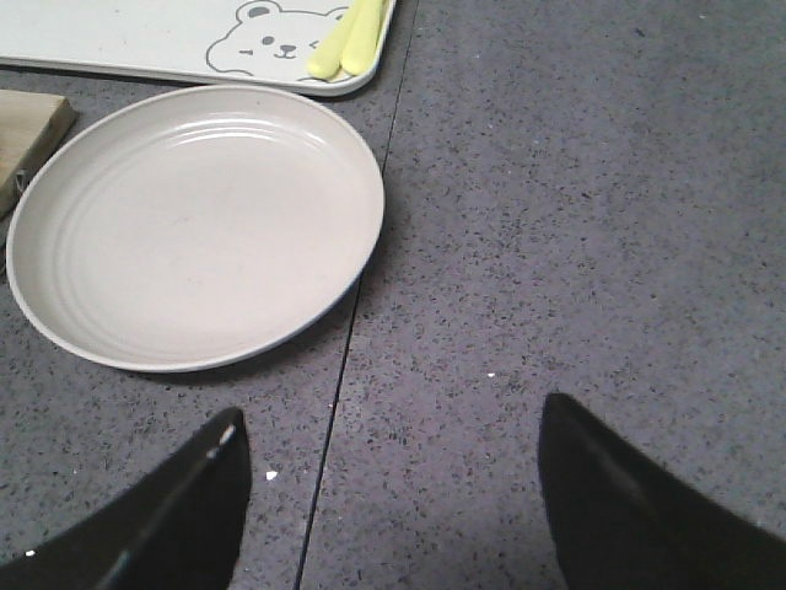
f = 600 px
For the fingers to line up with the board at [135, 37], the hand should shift 20 centimeters to the left.
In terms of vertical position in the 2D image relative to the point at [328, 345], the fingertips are further down.
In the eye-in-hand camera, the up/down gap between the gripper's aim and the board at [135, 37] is 8 centimeters up.
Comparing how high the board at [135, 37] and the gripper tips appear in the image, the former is higher.
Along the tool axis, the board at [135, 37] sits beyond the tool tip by 39 centimeters.
